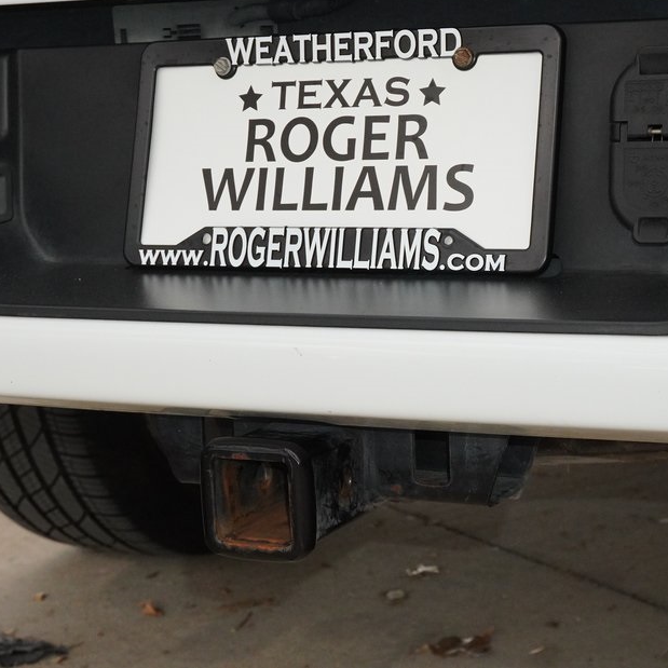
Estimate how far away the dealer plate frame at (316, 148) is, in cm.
106.2
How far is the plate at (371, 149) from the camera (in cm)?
106.2
